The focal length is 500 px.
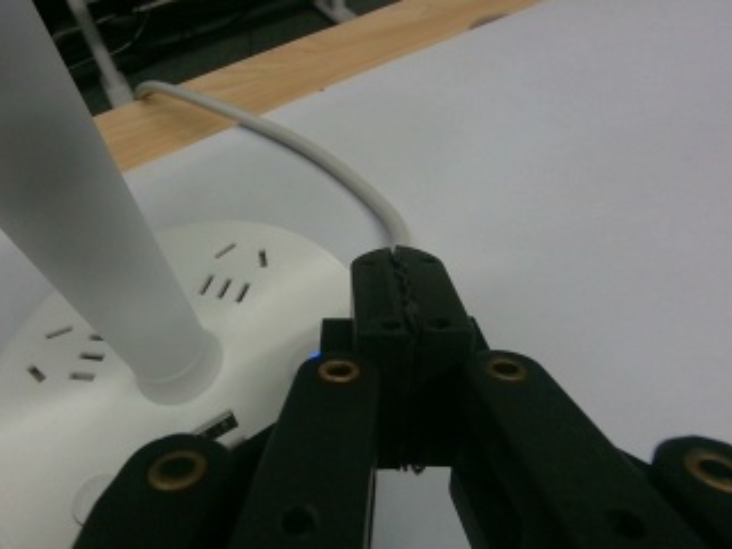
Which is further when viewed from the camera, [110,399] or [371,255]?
[110,399]

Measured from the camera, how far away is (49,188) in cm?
7.8

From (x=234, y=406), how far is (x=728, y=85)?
0.283 metres

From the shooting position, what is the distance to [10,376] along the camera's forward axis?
13.7cm

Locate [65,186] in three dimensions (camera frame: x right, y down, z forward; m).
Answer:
(-0.049, -0.014, 0.079)

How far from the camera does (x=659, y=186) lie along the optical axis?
21.5cm

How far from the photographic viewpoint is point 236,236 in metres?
0.167

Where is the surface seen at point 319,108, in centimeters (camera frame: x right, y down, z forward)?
(-2.5, -8.8, 26.4)

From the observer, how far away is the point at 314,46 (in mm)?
341

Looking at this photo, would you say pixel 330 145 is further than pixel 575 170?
Yes

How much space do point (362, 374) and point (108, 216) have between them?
55 millimetres

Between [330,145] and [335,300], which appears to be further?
[330,145]

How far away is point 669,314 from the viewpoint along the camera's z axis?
6.94 inches

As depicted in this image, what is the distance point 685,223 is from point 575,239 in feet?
0.148

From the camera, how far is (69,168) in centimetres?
7.8

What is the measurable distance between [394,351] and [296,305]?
7.5 centimetres

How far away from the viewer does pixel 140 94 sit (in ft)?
0.997

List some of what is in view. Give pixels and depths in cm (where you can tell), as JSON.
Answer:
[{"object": "white cable", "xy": [319, 161]}, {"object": "tapered stem", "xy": [33, 149], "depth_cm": 7.2}]
